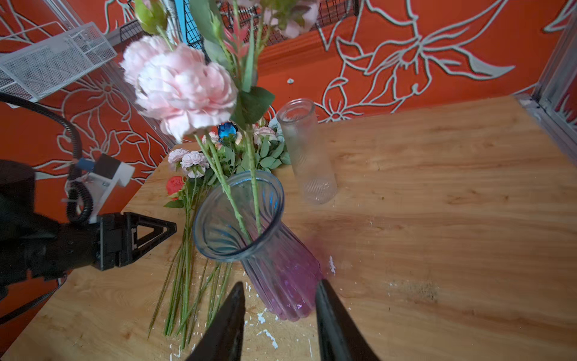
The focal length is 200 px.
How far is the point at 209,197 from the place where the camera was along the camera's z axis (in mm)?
231

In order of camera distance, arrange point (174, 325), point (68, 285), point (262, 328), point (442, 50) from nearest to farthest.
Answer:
1. point (262, 328)
2. point (174, 325)
3. point (442, 50)
4. point (68, 285)

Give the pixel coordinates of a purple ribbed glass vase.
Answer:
[281, 265]

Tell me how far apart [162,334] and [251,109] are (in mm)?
427

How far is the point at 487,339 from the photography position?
240 millimetres

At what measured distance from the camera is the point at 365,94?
57.3 cm

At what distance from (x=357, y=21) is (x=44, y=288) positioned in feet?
3.465

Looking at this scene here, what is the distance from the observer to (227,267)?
42.0cm

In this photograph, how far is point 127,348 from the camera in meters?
0.378

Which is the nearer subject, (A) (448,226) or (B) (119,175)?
(B) (119,175)

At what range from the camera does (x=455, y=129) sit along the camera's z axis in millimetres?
454

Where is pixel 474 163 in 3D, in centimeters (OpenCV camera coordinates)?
(37.2, -1.9, 38.8)

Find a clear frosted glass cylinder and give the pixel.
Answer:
[307, 156]

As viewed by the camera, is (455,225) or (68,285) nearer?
(455,225)

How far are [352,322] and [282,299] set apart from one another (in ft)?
0.754

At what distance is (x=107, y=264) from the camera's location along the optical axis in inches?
10.00

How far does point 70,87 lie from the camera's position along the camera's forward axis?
0.636 m

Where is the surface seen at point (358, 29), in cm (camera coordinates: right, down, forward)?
(18.1, -32.1, 47.7)

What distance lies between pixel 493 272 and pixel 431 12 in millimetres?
470
